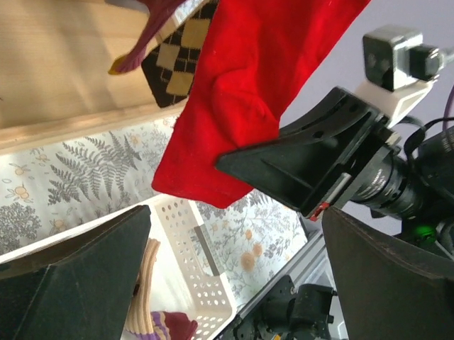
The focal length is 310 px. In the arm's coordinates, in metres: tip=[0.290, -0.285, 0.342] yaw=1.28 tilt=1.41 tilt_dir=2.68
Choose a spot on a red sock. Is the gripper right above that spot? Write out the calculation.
Red sock: at (272, 37)
Where the gripper would land: (38, 276)
Gap right in the image ~ 0.012 m
Gap up in the image ~ 0.117 m
Image right, in the arm's axes = (cos(yaw), sin(yaw)) = (cos(1.28), sin(1.28)) = (0.287, 0.958)
Image up, in the arm's axes = (-sin(yaw), cos(yaw)) = (-0.958, 0.287)
Move = gap right * image right + gap up * image up = 0.012 * (0.287, 0.958) + 0.117 * (-0.958, 0.287) = (-0.109, 0.045) m
Target = tip + move = (0.290, -0.285) + (-0.109, 0.045) = (0.181, -0.240) m
Length of the move = sqrt((-0.109)**2 + 0.045**2) = 0.118 m
Lined up (within 0.02 m)? 0.118 >= 0.02, so no
